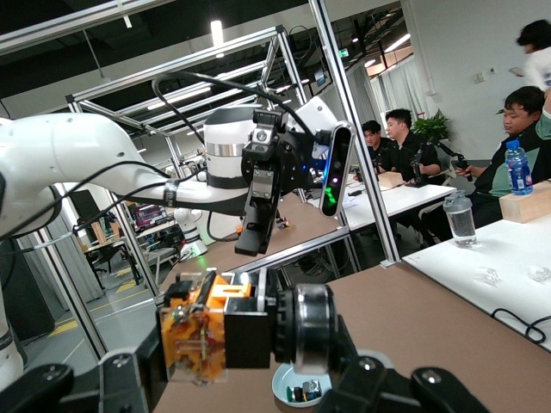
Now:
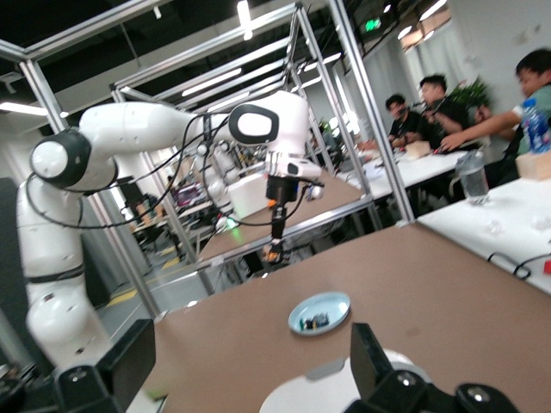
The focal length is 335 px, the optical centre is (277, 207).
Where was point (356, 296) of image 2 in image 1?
hidden
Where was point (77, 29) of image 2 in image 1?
[29, 32]
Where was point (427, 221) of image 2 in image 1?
[414, 262]
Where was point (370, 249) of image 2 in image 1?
[356, 292]
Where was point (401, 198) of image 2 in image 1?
[387, 236]
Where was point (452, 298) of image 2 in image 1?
[462, 366]
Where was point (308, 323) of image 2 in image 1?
[297, 393]
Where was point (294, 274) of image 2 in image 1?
hidden
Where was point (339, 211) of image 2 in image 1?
[314, 242]
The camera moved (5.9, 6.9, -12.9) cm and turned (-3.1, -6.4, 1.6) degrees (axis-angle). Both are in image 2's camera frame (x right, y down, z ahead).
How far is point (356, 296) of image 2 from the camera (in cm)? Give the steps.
Same point in image 1: hidden, so can't triangulate
Estimated depth ~ 99.0 cm
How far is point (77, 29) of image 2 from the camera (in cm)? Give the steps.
Same point in image 1: (29, 32)
Lens distortion: small
Corrected for the turn = (29, 32) rotated by (3.1, 6.4, -1.6) degrees = (72, 28)
Parallax in x = 72 - 77 = -5 px, too small to triangulate
Estimated depth ~ 132.5 cm
